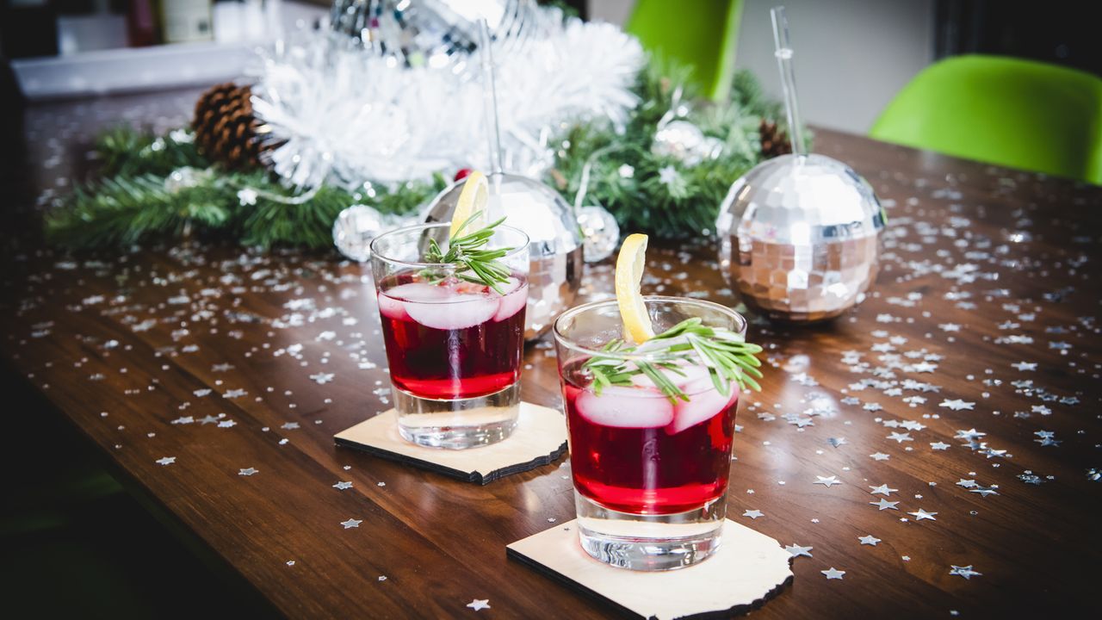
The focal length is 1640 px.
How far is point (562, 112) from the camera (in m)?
1.234
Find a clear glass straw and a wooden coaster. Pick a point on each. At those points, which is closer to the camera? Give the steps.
Clear glass straw: pixel (489, 98), depth ≈ 92.1 cm
Wooden coaster: pixel (474, 460), depth ≈ 78.9 cm
Comparison: 78.9 < 92.1
Answer: wooden coaster
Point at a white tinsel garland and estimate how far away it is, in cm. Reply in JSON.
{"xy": [434, 105], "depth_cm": 117.1}
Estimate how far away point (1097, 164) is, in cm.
136.5
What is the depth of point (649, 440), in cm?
68.6
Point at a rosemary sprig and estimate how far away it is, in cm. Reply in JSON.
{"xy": [675, 352], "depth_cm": 67.6}
